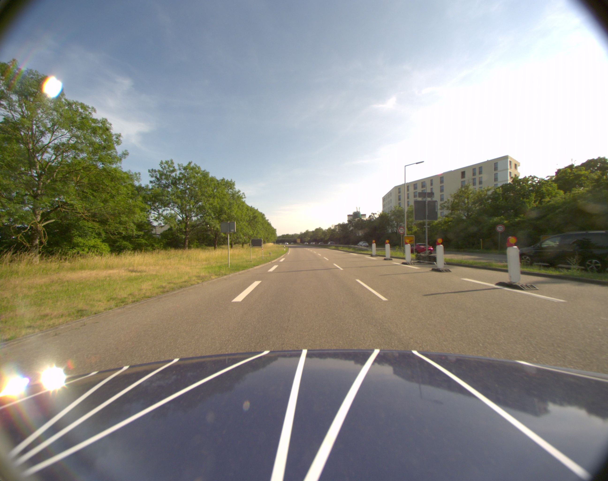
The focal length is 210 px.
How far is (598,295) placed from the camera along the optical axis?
5799 millimetres

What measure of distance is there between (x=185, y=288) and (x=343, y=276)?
651 cm

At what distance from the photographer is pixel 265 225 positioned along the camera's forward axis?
192 ft

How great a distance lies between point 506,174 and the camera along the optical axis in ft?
182

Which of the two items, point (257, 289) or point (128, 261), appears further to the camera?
point (128, 261)

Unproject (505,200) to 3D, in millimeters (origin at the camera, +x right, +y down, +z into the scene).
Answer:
(24819, -5285, 26491)

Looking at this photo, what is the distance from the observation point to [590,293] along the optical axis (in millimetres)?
5982

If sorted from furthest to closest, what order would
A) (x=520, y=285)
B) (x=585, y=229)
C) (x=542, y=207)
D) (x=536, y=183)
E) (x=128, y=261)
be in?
1. (x=536, y=183)
2. (x=542, y=207)
3. (x=585, y=229)
4. (x=128, y=261)
5. (x=520, y=285)

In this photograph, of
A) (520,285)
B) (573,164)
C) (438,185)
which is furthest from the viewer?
(438,185)

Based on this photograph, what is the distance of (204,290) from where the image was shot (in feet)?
25.8

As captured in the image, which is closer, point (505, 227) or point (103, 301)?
point (103, 301)

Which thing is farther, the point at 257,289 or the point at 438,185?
the point at 438,185

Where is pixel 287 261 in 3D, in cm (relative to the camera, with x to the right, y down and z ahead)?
(-143, 158, 1768)

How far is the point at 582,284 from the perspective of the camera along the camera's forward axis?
6.69 meters

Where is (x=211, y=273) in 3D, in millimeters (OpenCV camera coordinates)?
(-4679, 1542, 10654)

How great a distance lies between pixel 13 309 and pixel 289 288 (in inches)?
293

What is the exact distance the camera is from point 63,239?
1597cm

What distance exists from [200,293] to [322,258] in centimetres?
1305

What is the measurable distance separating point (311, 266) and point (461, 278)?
26.2 feet

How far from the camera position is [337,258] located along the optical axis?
64.2 ft

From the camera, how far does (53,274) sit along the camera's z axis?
30.6 feet

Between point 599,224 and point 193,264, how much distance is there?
32.8 m

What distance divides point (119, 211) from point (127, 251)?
879 centimetres
